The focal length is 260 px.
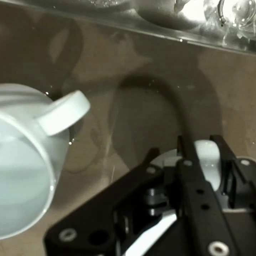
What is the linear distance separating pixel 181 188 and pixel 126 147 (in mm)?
126

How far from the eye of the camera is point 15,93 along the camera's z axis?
0.179m

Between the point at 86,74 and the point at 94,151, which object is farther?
the point at 94,151

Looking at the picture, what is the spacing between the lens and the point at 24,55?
19.9cm

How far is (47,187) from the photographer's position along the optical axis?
0.167m

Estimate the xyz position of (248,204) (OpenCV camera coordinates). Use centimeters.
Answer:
(4.9, 3.1, 10.1)

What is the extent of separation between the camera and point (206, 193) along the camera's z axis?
95 millimetres

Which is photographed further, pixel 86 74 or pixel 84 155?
pixel 84 155

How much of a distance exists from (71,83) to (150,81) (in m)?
0.061

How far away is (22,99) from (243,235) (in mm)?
149

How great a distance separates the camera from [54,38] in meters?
0.194

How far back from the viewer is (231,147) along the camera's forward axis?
221 millimetres

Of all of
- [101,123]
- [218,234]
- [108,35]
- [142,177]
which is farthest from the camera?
[101,123]

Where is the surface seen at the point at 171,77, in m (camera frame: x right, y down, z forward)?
(0.034, -0.039, 0.200)

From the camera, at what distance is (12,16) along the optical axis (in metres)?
0.190

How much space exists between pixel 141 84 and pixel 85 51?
4.8 centimetres

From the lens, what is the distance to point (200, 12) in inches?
13.77

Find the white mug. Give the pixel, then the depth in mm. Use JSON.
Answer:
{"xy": [209, 161], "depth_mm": 139}
